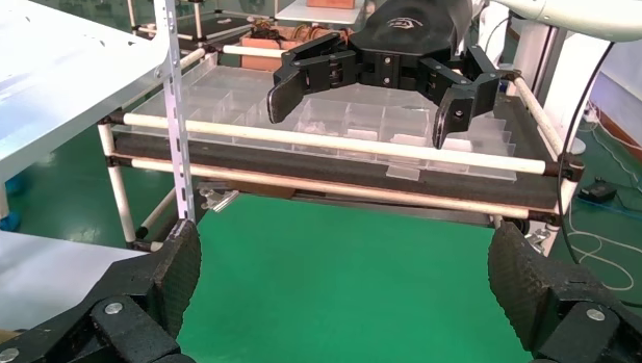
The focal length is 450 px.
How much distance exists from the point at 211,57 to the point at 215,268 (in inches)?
42.21

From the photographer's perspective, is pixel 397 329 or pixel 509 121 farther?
pixel 509 121

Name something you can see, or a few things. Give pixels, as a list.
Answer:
- clear-compartment rack (349, 124)

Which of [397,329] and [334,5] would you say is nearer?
[397,329]

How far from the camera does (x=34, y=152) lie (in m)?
0.407

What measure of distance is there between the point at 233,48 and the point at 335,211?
0.991m

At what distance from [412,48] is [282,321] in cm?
41.2

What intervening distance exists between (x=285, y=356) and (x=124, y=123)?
0.776 metres

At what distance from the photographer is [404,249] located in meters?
0.747

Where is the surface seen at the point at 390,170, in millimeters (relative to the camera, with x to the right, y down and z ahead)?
(155, -24, 1014)

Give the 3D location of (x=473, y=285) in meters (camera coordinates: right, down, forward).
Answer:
(0.233, 0.159, 0.680)

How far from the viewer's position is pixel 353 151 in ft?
3.472

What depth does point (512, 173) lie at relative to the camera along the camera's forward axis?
983 millimetres

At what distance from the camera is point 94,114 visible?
48.4 cm

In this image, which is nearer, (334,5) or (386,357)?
(386,357)

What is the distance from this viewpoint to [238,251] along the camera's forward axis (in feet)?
2.356

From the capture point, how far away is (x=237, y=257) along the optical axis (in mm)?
705

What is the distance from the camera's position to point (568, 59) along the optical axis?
5.254ft
